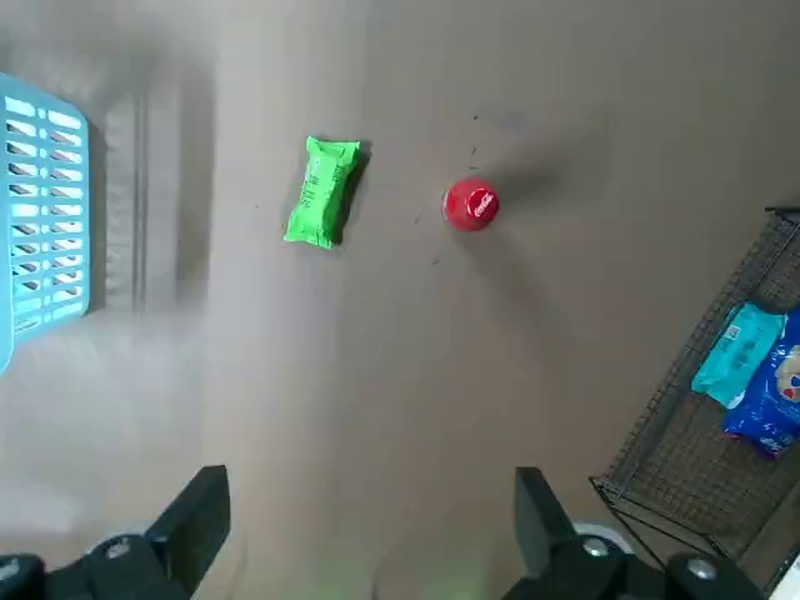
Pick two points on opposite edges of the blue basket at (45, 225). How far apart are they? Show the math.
Real size ~ 24.2 cm
Opposite edges: (46, 93), (46, 328)
Apparent size = 328 - 93 = 235 px
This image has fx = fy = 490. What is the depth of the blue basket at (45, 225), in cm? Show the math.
Depth = focal length * real size / apparent size = 490 * 24.2 / 235 = 50.5 cm
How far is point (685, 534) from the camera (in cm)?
63.7
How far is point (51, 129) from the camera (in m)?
0.492
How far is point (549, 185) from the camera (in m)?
0.564
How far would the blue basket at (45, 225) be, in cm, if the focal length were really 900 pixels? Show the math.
Depth = focal length * real size / apparent size = 900 * 24.2 / 235 = 92.7 cm
